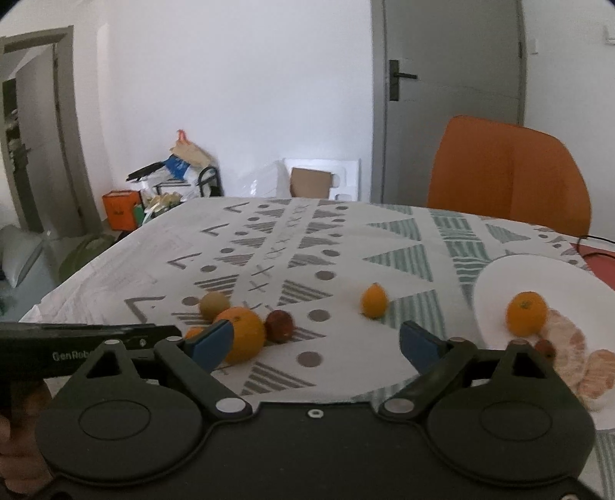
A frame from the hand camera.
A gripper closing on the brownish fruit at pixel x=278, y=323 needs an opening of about 2 cm.
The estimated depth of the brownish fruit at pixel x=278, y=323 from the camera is 22 cm.
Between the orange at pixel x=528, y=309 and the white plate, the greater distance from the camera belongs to the white plate.
